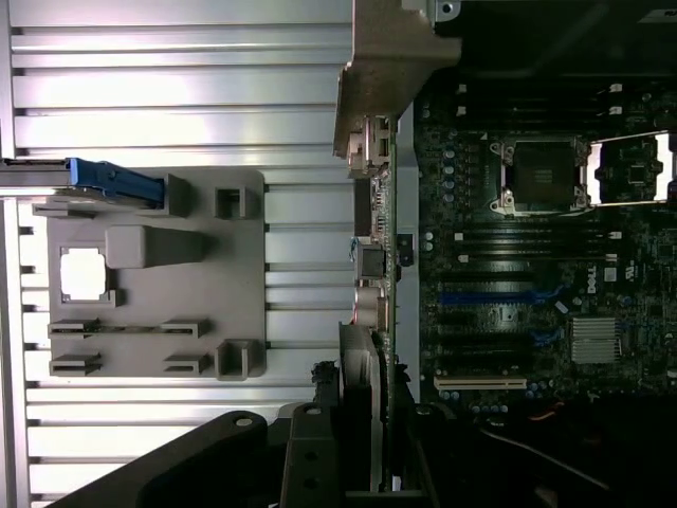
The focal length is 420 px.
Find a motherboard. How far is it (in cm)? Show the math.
Pixel: (548, 211)
Opposite edges: (545, 80), (545, 399)
Size in pixels = 399 - 80 = 319 px
Actual size ~ 30.6 cm
Depth = focal length * actual size / size in pixels = 420 * 30.6 / 319 = 40.3 cm
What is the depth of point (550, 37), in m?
0.313
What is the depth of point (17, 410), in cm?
43.0
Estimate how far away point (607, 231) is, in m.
0.397
